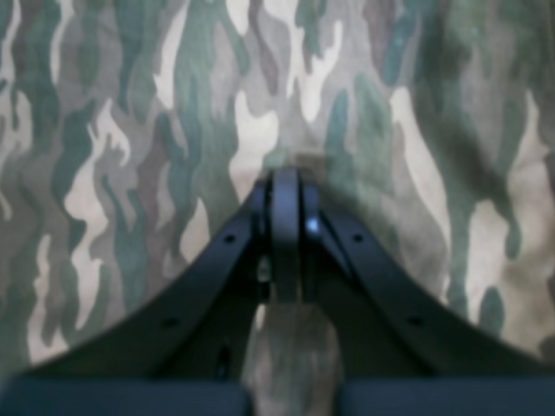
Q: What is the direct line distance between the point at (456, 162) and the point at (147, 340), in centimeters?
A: 11.8 cm
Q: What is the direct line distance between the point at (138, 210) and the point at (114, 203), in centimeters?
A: 1.3 cm
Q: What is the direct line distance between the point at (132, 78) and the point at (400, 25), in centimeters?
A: 12.5 cm
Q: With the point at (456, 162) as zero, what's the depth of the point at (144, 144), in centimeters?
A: 3.6 cm
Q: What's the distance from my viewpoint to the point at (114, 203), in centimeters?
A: 15.8 cm
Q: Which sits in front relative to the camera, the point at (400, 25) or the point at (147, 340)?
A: The point at (147, 340)
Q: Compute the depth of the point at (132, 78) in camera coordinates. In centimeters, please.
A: 15.8 cm
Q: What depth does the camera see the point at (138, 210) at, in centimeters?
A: 15.6 cm
